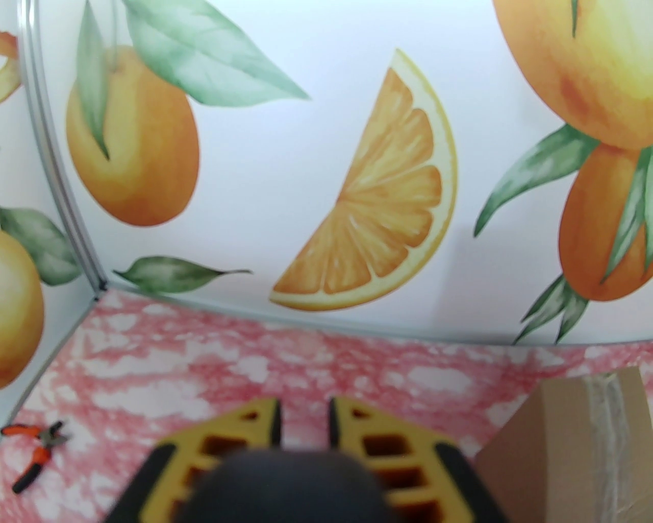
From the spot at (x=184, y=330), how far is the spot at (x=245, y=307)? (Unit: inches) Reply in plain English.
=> About 4.1 in.
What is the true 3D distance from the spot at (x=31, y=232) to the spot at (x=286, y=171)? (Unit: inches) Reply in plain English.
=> roughly 18.3 in
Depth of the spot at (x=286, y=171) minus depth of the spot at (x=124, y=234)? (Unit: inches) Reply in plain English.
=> Estimated -5.4 in.
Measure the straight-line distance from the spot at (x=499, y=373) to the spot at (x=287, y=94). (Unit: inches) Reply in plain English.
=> Approximately 16.8 in.
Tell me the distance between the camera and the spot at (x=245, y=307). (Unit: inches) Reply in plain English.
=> The camera is 20.5 in from the spot at (x=245, y=307).
